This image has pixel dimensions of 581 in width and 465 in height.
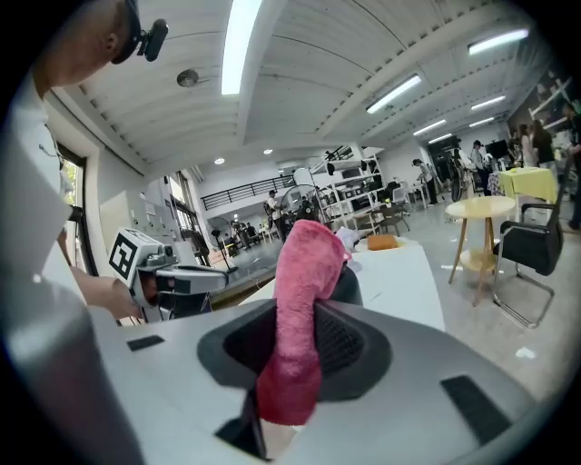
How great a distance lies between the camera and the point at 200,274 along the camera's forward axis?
0.518ft

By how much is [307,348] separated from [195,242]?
400.9 centimetres

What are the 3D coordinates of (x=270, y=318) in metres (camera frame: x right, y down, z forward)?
(-0.017, 0.060, 0.084)

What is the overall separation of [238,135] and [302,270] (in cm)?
289.4

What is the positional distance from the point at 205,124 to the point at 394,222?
3.830m

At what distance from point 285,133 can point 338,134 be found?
1.696 m

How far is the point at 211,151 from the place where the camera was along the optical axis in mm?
2142

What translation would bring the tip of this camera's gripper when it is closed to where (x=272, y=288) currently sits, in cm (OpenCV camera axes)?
(-10.6, 23.5, 53.9)

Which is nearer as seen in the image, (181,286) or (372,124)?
(181,286)

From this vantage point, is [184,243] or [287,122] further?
[287,122]

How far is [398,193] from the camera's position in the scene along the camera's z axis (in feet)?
10.895

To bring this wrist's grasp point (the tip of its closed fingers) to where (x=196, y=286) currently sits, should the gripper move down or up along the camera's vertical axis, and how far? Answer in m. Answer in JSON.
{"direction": "down", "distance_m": 0.022}

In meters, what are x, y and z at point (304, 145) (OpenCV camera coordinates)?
(0.220, -2.089, 3.047)

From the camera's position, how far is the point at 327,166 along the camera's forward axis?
8.246ft

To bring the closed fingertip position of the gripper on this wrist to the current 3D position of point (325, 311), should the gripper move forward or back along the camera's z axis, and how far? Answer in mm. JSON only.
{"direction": "back", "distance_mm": 27}

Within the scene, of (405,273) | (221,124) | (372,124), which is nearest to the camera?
(405,273)

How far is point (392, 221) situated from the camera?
7.992ft

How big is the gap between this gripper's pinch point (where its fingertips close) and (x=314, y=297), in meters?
0.024

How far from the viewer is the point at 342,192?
113.55 inches

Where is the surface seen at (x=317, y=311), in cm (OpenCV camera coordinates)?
(1.5, 5.8, 8.8)

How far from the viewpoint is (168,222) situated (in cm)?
161.2

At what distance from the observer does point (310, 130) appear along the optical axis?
2930 millimetres

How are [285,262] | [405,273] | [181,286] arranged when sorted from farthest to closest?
[405,273] > [181,286] > [285,262]

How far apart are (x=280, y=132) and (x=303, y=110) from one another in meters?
0.726

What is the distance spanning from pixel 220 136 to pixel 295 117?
5.059 ft

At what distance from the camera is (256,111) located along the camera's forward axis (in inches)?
72.37

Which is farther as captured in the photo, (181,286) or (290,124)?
(290,124)
